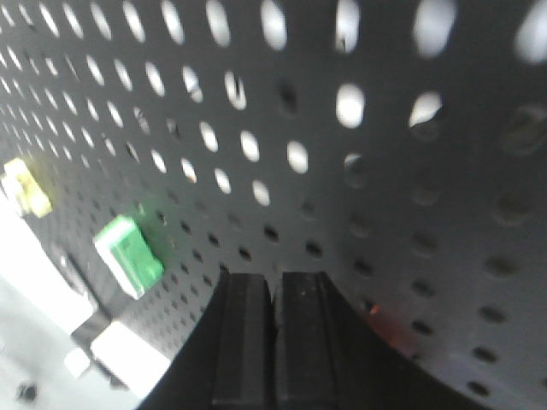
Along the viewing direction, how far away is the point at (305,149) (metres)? approximately 0.117 m
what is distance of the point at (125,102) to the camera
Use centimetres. approximately 15.4 cm
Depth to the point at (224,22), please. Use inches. approximately 4.3 in
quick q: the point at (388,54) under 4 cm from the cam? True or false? false
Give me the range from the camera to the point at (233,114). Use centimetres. approximately 12.5 cm
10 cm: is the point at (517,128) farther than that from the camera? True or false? false
